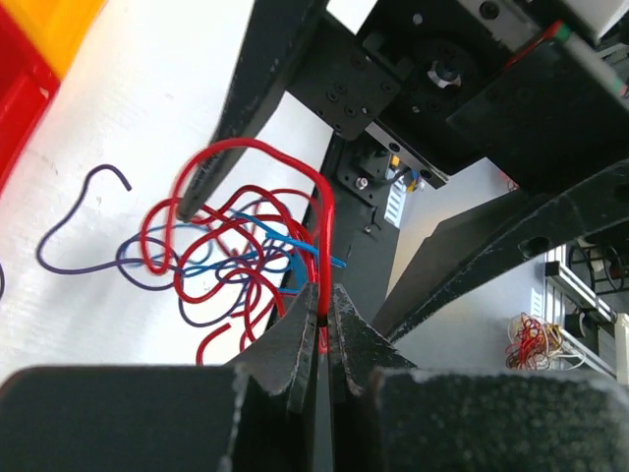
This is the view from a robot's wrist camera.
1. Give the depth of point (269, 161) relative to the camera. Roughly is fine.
~44 centimetres
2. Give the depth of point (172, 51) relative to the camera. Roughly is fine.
~40 centimetres
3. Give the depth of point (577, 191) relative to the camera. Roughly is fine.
~13 centimetres
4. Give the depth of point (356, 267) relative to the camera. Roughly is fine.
~48 centimetres
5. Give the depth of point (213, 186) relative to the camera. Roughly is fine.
~16 centimetres
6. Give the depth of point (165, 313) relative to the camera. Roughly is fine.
~34 centimetres
